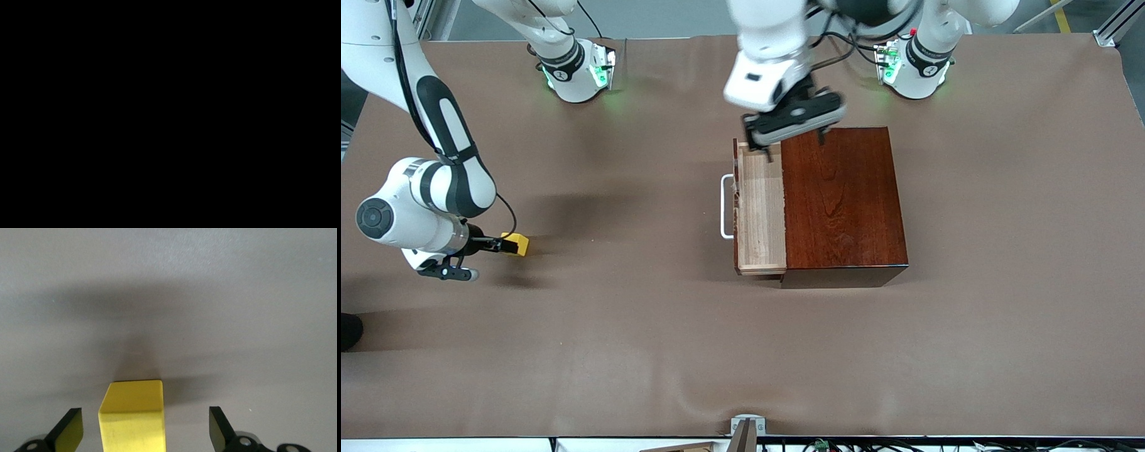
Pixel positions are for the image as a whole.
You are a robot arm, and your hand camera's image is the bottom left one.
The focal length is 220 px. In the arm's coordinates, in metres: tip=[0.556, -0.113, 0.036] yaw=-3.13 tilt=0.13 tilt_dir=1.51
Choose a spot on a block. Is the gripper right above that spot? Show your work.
Block: pixel (132, 428)
Where the gripper would land: (145, 409)
Gap right in the picture ≈ -0.010 m
Gap up in the picture ≈ -0.014 m
Picture right, in the arm's axes = (cos(yaw), sin(yaw)) = (cos(-3.13), sin(-3.13)) = (-1.000, -0.012)
Picture up, in the arm's axes = (-sin(yaw), cos(yaw)) = (0.012, -1.000)
Move = gap right × picture right + gap up × picture up = -0.010 × (-1.000, -0.012) + (-0.014) × (0.012, -1.000) = (0.010, 0.014) m
Goal = tip + move = (0.556, -0.113) + (0.010, 0.014) = (0.566, -0.099) m
Distance to move = √(0.010² + 0.014²) = 0.017 m
Lined up (within 0.02 m)? 0.017 < 0.02, so yes
